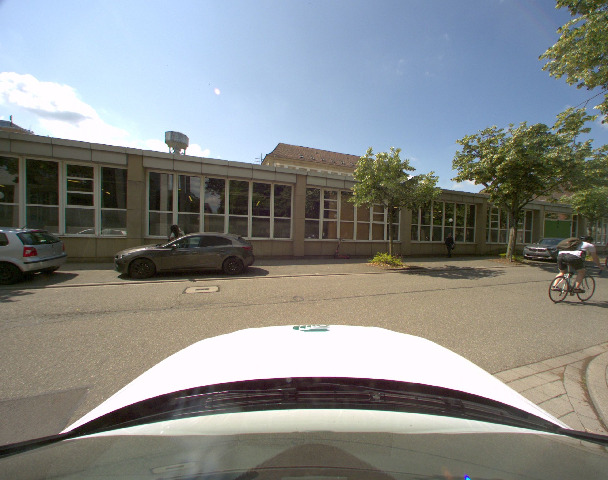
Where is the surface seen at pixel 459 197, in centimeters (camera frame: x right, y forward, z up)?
(1111, 1672, 299)

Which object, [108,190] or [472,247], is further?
[108,190]

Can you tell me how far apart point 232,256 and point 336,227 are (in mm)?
7520

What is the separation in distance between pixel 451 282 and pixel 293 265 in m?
6.30

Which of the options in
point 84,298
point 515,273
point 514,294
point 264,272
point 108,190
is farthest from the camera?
point 108,190

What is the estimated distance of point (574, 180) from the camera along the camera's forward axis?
1196 cm

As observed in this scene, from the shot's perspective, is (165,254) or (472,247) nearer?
(165,254)

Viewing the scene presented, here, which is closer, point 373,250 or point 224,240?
point 224,240

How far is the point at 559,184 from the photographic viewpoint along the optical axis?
529 inches

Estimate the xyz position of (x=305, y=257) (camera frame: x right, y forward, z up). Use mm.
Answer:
(-159, 13201, -1061)

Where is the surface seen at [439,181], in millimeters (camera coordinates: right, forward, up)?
(6709, 11652, 2908)

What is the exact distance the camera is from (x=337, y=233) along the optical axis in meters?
14.0

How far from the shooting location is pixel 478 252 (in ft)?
59.1

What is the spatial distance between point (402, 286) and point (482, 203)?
15798 millimetres

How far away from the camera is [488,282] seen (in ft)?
25.9

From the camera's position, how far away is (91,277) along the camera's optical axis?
7.09 meters

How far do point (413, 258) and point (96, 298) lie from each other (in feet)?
51.2

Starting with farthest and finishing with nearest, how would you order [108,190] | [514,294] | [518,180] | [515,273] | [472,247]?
[108,190] > [472,247] > [518,180] > [515,273] > [514,294]

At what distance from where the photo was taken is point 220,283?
6.97 meters

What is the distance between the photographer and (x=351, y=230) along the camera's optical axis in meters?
14.4

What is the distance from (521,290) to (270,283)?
300 inches

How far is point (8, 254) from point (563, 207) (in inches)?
1399

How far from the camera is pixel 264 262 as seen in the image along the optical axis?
1119cm
